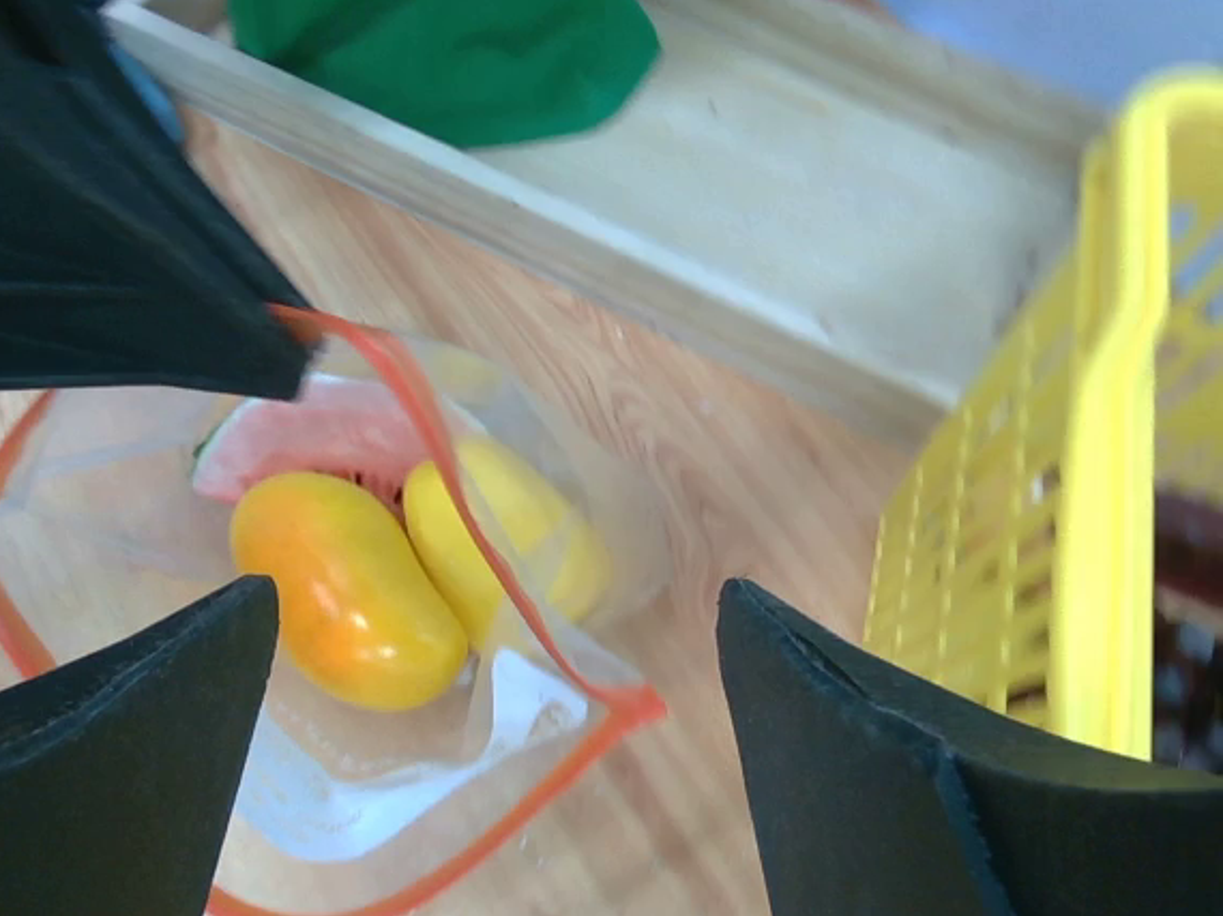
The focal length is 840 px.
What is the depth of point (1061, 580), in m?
0.17
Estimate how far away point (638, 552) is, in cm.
42.2
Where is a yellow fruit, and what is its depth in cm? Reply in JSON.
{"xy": [367, 625], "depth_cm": 31.3}
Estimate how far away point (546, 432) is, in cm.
44.3
